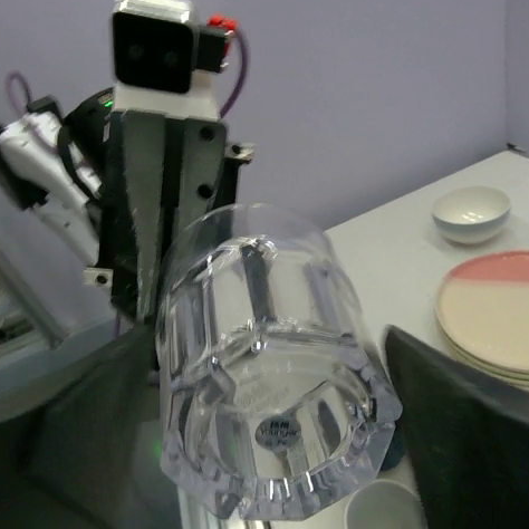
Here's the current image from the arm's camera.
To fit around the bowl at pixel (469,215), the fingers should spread 11.1 cm.
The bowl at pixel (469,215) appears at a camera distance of 71.1 cm.
